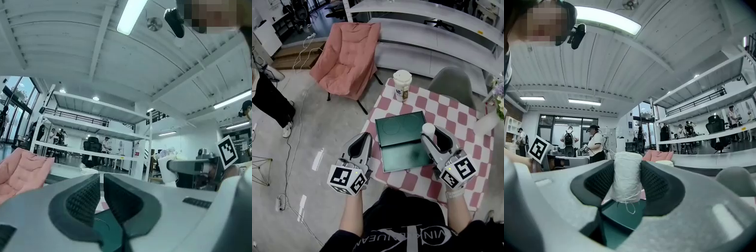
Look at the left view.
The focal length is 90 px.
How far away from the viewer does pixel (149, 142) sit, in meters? ~1.825 meters
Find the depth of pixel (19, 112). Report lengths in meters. ~2.879 meters
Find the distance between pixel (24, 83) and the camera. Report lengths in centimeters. ~281.5 centimeters
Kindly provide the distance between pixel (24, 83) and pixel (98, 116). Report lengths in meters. ~5.598 meters
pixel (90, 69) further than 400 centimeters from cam no
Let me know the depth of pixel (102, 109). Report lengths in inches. ~68.4 inches
